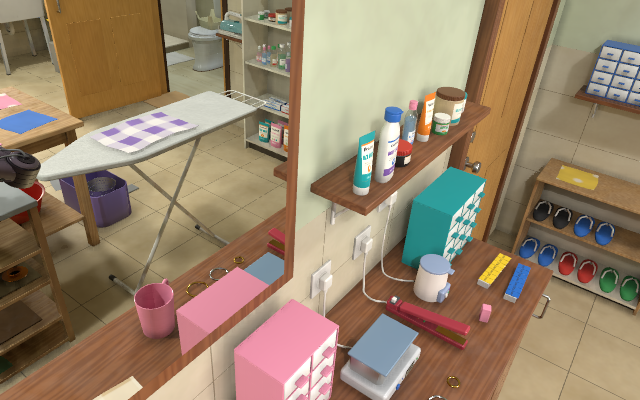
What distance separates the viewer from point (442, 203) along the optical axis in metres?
1.550

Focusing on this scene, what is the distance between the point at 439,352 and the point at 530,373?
1.299m

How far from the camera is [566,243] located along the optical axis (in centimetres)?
314.3

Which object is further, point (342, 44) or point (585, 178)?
point (585, 178)

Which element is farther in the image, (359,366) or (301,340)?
(359,366)

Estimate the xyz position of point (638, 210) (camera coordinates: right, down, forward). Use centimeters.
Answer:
(161.7, 5.3, 253.4)

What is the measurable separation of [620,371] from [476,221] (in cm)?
99.0

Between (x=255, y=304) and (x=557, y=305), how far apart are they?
2306 mm

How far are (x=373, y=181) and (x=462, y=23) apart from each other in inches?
27.54

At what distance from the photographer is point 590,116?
9.088 ft

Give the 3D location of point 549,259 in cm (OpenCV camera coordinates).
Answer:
(139.9, 36.3, 304.2)

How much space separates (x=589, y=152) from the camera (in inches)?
112.22

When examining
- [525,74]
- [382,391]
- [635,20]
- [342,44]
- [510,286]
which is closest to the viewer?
[342,44]

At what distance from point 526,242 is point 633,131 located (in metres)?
0.889

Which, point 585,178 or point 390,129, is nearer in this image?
point 390,129

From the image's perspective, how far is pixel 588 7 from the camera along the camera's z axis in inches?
100.97

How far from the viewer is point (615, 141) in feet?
9.014

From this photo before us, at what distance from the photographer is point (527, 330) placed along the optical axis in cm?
263.5

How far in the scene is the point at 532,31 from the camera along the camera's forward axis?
2132 millimetres

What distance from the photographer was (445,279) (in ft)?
4.936

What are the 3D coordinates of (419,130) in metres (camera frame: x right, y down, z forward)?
(0.264, -0.185, 1.325)

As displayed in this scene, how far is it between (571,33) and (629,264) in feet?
4.592

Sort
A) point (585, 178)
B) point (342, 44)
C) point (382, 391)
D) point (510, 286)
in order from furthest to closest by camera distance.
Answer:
point (585, 178) → point (510, 286) → point (382, 391) → point (342, 44)
